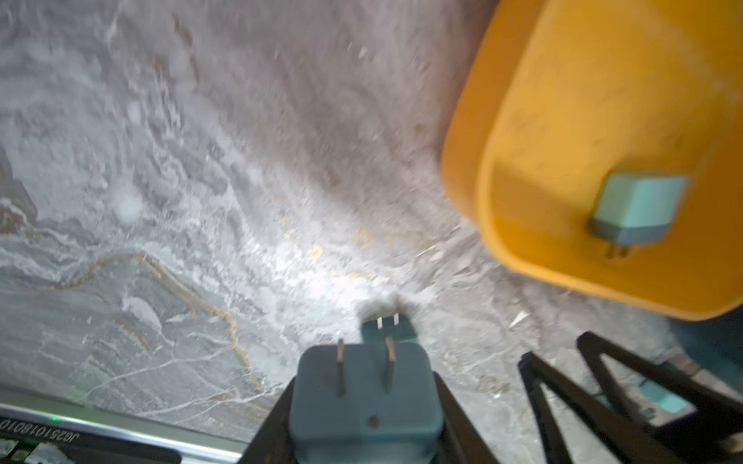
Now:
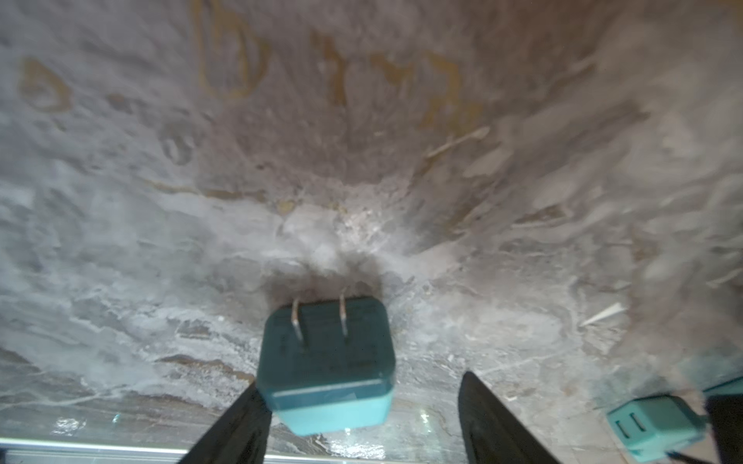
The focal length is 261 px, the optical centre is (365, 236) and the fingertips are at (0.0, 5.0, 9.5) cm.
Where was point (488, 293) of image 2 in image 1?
[454, 310]
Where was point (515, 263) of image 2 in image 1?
[460, 293]
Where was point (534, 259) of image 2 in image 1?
[468, 290]
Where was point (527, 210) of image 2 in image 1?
[457, 269]
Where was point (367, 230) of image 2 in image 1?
[399, 283]
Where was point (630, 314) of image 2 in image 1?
[533, 317]
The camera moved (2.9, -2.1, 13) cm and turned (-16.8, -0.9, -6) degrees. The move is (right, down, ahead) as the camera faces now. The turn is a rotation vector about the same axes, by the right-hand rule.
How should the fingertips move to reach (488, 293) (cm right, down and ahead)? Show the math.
Same point in image 1: (454, 310)
Lens distortion: small, but non-square pixels can throw off triangulation
Estimated depth ≈ 10.3 cm
Right of the camera ≈ 4.9 cm
Down from the camera ≈ 2.1 cm
From the fingertips = (right, down, depth) - fingertips = (4.9, 2.1, 10.3) - (0.0, 5.0, 9.5) = (4.9, -2.9, 0.8) cm
Between the fingers? no
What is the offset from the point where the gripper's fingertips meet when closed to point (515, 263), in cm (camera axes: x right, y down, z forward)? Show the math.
Same point in image 1: (460, 293)
Lens distortion: small
With the camera's turn undone = (460, 293) rotated by (16.8, 0.9, 6) degrees = (460, 225)
Shift in x = 460 - 515 = -55 px
Pixels from centre = 460 - 365 = 95 px
Depth = (focal length · move right - pixels from centre · move ahead) / shift = (261 · 2.9 - 95 · 13) / (-55) = (756.9 - 1235) / (-55) = -478.1 / (-55) = 8.7 cm
Right of the camera = (x - centre x) · depth / focal length = (515 - 365) · 8.7 / 261 = 5.0 cm
Down from the camera = (y - centre y) · depth / focal length = (263 - 236) · 8.7 / 261 = 0.9 cm
From the fingertips = (right, down, depth) - fingertips = (5.0, 0.9, 8.7) - (0.0, 5.0, 9.5) = (5.0, -4.1, -0.8) cm
Between the fingers? no
